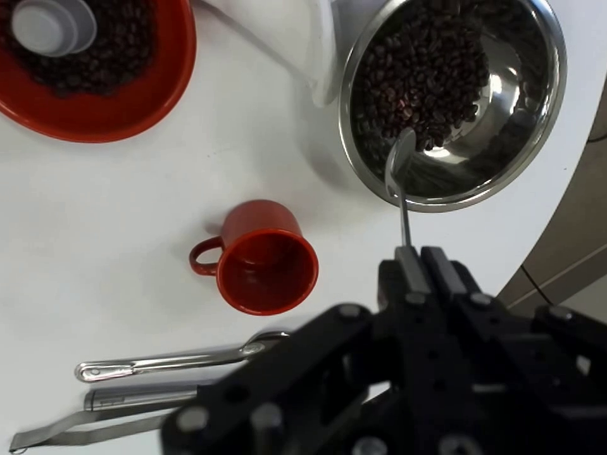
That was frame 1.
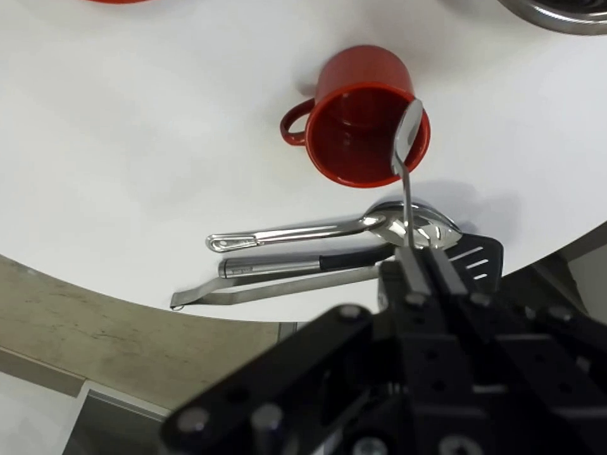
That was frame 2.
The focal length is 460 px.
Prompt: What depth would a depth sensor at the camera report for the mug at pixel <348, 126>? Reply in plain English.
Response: Seen from the camera, the mug at pixel <348, 126> lies at a depth of 0.400 metres.

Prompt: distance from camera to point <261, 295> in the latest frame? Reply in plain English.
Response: The camera sees point <261, 295> in the latest frame at a depth of 0.581 metres.

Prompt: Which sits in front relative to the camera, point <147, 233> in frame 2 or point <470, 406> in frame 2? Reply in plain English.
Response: From the camera's viewpoint, the closer of point <147, 233> in frame 2 and point <470, 406> in frame 2 is point <470, 406> in frame 2.

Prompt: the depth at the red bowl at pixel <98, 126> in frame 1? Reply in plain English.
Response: Along the camera's viewing axis, the red bowl at pixel <98, 126> in frame 1 is 0.383 metres out.

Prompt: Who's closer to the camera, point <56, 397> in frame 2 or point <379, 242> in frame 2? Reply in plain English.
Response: Looking at point <56, 397> in frame 2 and point <379, 242> in frame 2, what sits nearer the lens is point <379, 242> in frame 2.

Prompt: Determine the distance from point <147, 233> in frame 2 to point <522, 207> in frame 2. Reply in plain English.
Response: From point <147, 233> in frame 2 to point <522, 207> in frame 2 it is 0.412 metres.

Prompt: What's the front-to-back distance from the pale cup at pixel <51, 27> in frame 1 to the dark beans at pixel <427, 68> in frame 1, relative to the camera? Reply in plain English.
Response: Relative to the pale cup at pixel <51, 27> in frame 1, the dark beans at pixel <427, 68> in frame 1 is further back by 0.100 metres.

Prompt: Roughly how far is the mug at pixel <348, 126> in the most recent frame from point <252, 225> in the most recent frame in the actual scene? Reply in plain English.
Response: The Euclidean distance from the mug at pixel <348, 126> in the most recent frame to point <252, 225> in the most recent frame measures 0.176 metres.

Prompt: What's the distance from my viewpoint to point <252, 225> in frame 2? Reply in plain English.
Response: Seen from the camera, point <252, 225> in frame 2 lies at a depth of 0.520 metres.

